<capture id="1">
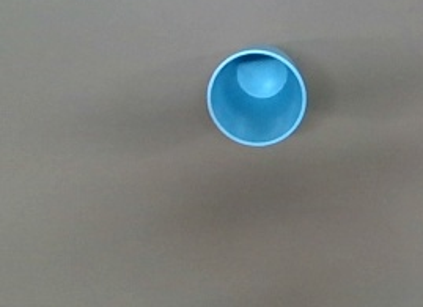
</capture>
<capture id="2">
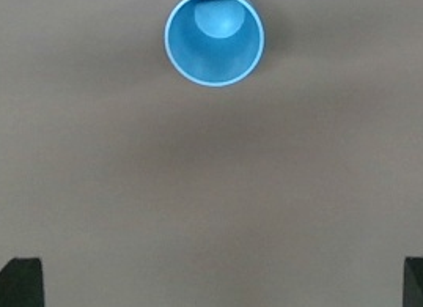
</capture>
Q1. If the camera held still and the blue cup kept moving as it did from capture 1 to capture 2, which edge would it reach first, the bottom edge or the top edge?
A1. The top edge.

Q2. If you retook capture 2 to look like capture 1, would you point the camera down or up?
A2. Up.

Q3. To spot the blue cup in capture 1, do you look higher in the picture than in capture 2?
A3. No.

